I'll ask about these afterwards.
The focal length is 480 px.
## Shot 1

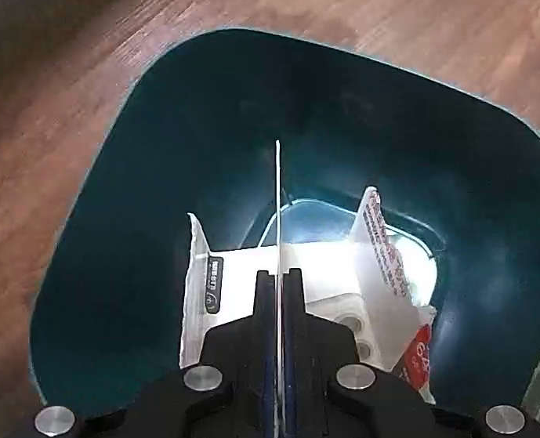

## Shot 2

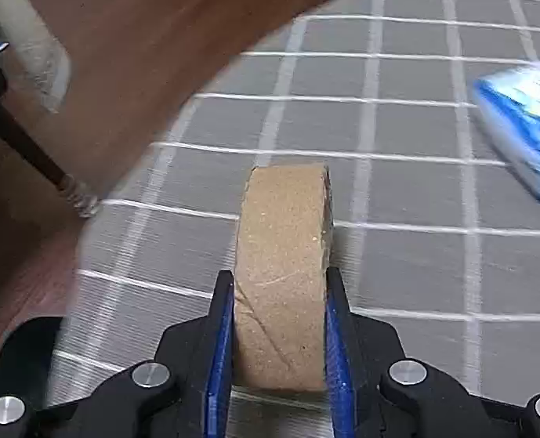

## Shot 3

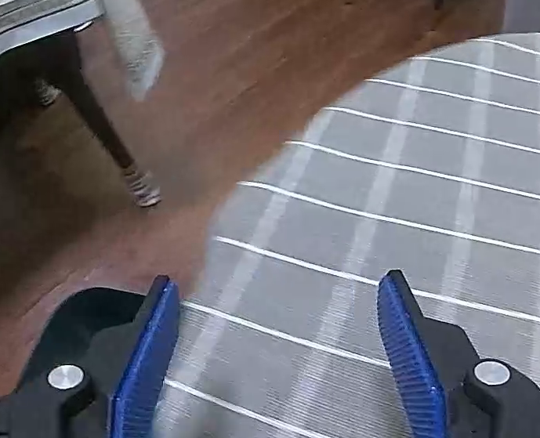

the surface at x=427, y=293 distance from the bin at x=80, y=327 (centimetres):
42.5
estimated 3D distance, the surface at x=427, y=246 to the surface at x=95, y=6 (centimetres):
52.4
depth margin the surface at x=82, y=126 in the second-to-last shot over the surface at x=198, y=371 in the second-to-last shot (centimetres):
95.5
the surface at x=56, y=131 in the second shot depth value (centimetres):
104.9
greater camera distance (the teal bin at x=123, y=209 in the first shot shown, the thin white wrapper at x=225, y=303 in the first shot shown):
teal bin
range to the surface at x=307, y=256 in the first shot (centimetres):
16.2
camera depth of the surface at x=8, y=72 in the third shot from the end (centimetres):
61.2
